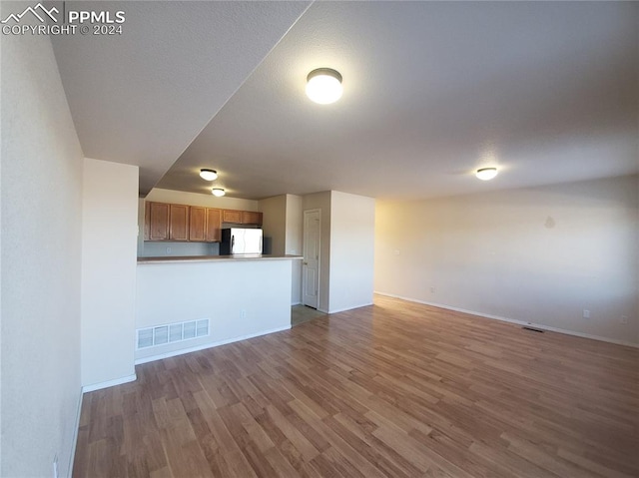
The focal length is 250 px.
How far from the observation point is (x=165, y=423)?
6.39ft

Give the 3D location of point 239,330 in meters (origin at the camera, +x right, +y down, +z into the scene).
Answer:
(-1.15, 1.32, 3.61)

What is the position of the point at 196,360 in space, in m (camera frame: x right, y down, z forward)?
(-1.45, 1.44, 2.96)

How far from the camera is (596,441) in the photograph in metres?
1.86

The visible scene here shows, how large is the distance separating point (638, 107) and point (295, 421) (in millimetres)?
3550

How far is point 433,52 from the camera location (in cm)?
134

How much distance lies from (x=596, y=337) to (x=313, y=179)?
16.7ft

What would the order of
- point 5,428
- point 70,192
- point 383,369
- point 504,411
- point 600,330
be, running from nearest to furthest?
point 5,428
point 70,192
point 504,411
point 383,369
point 600,330

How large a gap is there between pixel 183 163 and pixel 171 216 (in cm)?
208

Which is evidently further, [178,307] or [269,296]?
[269,296]

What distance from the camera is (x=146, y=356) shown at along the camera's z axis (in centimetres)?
292

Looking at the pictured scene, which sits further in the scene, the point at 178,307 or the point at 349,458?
the point at 178,307

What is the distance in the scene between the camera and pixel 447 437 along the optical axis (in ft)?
6.15

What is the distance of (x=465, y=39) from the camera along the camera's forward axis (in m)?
1.26

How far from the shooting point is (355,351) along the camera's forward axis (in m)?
3.29

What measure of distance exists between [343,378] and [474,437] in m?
1.18

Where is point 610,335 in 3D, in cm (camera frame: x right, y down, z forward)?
(442, 147, 382)

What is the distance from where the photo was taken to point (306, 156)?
119 inches

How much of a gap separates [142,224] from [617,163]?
289 inches

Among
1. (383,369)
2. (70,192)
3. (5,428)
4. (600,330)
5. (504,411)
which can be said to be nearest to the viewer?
(5,428)

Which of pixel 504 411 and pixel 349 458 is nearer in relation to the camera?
pixel 349 458

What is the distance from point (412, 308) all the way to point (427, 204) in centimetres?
243

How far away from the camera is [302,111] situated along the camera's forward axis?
1969mm
